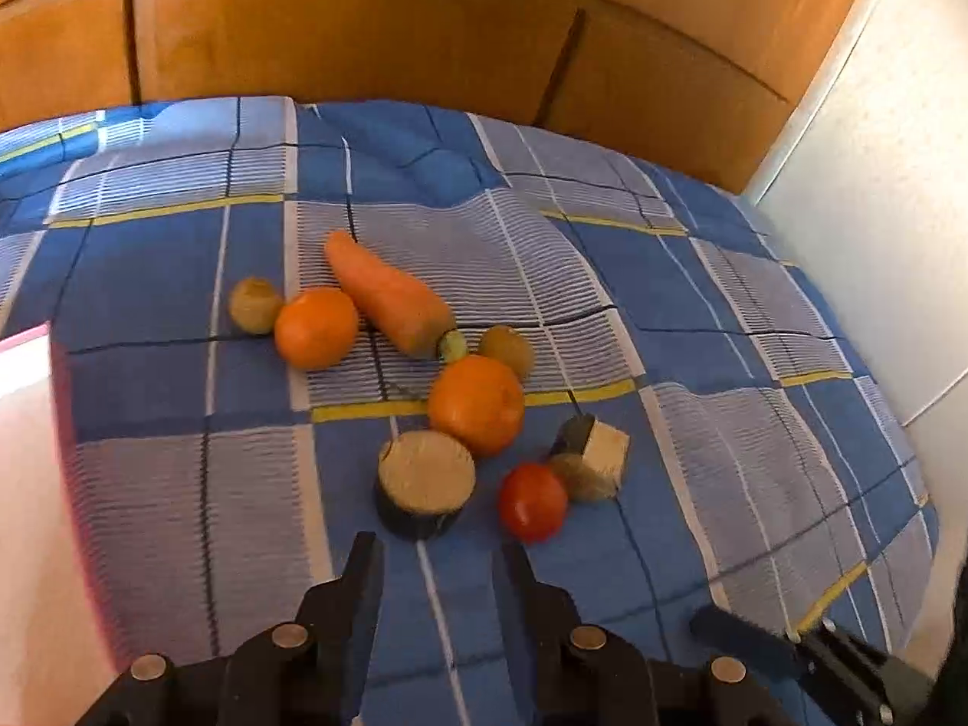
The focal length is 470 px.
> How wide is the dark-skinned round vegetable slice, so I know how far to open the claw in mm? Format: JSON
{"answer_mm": 34}
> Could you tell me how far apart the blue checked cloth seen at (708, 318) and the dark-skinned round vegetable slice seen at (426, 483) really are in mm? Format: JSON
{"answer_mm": 267}
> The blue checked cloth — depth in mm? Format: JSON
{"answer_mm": 301}
